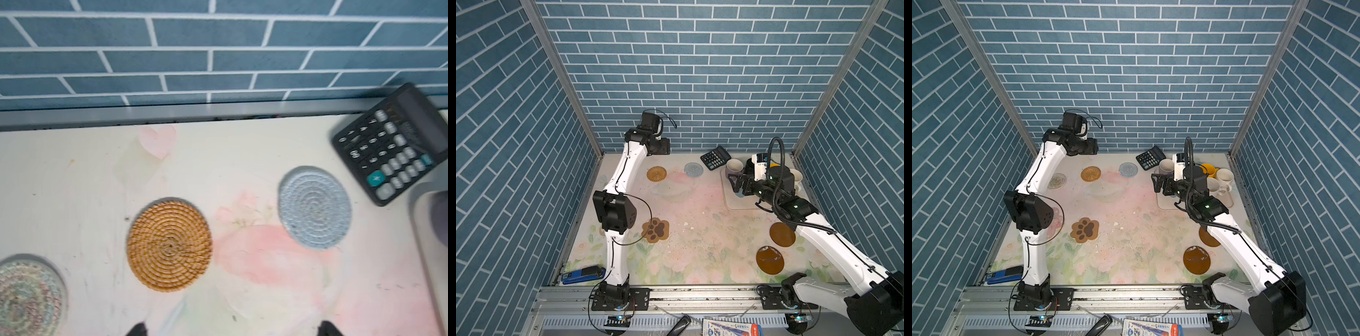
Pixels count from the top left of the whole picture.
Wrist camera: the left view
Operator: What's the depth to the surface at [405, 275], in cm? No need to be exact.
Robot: Close to 33cm.
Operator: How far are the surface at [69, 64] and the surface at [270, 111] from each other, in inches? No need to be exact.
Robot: They're about 11in apart.
